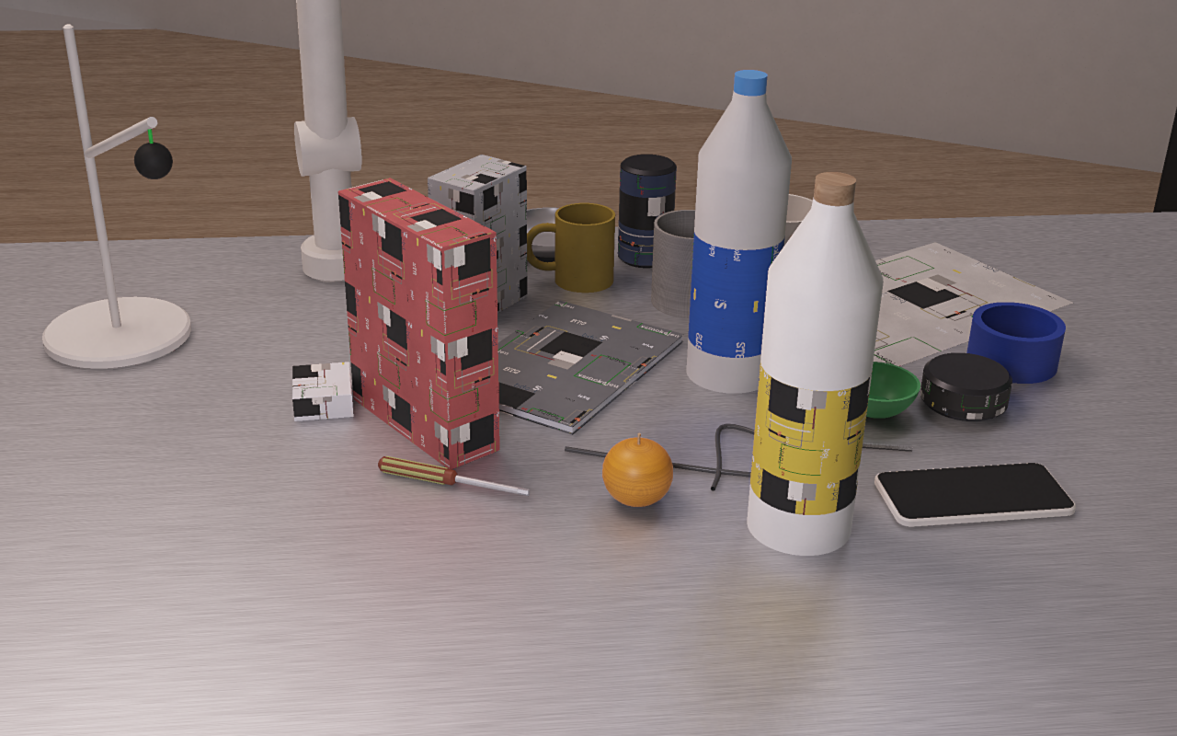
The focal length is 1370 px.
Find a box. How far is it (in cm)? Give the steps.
Location: (422, 319)
Edges: (415, 190), (435, 459)
Span in pixels = √((435 - 415)² + (459 - 190)²) = 270 px
True span ≈ 24.3 cm
Depth = focal length × true span / span in pixels = 1370 × 24.3 / 270 = 123.3 cm
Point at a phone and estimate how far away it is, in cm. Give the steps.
Location: (973, 494)
Edges: (885, 500), (1062, 488)
Span in pixels = √((1062 - 885)² + (500 - 488)²) = 177 px
True span ≈ 16.2 cm
Depth = focal length × true span / span in pixels = 1370 × 16.2 / 177 = 125.4 cm
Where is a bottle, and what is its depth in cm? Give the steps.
Location: (815, 377)
Edges: (791, 554), (838, 172)
Span in pixels = √((838 - 791)² + (554 - 172)²) = 385 px
True span ≈ 31.7 cm
Depth = focal length × true span / span in pixels = 1370 × 31.7 / 385 = 112.8 cm
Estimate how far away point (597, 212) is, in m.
1.590
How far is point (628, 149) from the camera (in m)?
4.429
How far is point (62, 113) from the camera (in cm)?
465.9
